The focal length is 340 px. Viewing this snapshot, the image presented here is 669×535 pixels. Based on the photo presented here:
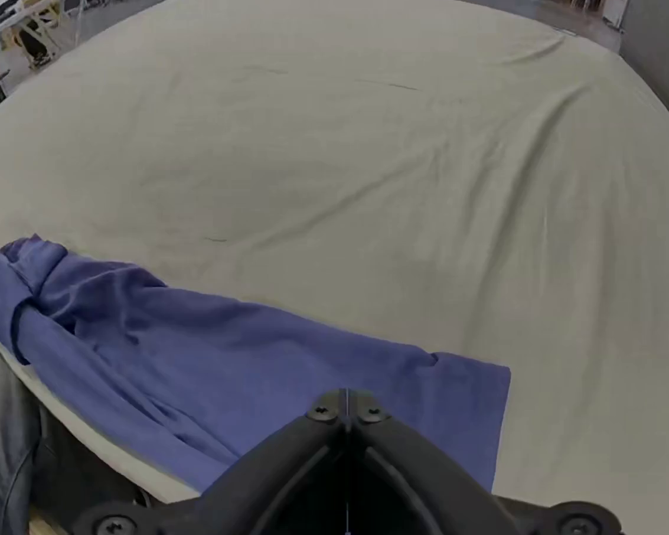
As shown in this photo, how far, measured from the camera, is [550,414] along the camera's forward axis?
212 millimetres

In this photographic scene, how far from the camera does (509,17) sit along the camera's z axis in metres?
0.82

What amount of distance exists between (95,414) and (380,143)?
1.351 ft

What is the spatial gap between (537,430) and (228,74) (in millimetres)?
666

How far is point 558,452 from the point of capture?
0.639 ft

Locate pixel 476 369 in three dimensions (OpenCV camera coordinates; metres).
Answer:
(0.105, 0.077, 0.228)

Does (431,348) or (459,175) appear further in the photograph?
(459,175)

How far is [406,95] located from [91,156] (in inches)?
19.65

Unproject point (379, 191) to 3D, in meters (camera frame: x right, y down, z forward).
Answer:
(0.047, -0.079, 0.343)

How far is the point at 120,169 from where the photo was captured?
387 millimetres

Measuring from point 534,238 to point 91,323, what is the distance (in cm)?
43.9

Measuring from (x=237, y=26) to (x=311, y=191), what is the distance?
2.301 ft

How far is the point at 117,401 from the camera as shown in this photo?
219mm

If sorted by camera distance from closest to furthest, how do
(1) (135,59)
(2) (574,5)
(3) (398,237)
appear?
1. (3) (398,237)
2. (1) (135,59)
3. (2) (574,5)

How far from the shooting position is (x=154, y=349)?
0.25 meters

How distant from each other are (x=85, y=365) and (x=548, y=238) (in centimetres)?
45.7

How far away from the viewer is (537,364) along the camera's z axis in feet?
0.77

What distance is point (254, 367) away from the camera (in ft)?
0.80

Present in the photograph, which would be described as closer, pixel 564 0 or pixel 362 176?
pixel 362 176

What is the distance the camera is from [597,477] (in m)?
0.18

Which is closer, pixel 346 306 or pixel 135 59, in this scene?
pixel 346 306

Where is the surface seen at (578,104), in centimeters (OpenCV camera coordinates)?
(46.6, -30.4, 47.4)

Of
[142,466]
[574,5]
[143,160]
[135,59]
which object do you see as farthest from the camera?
[574,5]
